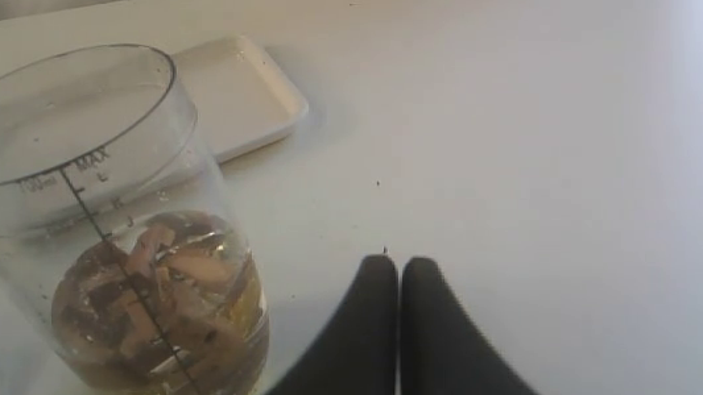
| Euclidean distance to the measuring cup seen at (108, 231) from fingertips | 13 cm. |
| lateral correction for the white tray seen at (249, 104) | Left. |
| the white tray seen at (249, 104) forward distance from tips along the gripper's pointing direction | 39 cm. |
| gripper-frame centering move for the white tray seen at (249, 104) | Left 11 cm and down 7 cm. |
